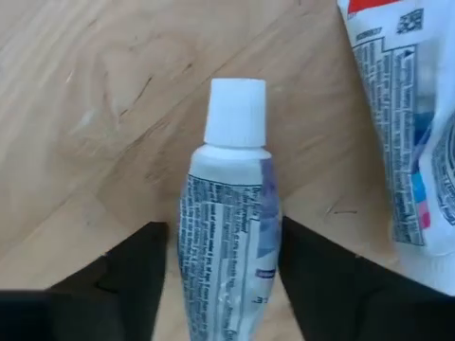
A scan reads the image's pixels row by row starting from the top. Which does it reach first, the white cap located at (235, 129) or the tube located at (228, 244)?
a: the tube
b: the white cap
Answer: b: the white cap
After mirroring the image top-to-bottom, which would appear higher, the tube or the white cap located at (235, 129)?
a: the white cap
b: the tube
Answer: b: the tube
